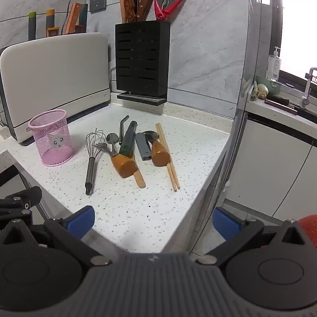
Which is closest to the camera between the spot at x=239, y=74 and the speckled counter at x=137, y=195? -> speckled counter at x=137, y=195
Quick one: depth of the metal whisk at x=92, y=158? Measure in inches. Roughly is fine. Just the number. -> 13
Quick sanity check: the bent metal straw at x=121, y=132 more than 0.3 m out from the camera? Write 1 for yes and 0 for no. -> 1
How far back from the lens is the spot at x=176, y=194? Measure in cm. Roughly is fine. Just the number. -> 29
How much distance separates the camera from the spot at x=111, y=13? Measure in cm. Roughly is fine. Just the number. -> 47
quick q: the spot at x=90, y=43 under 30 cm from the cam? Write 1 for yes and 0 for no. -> 0
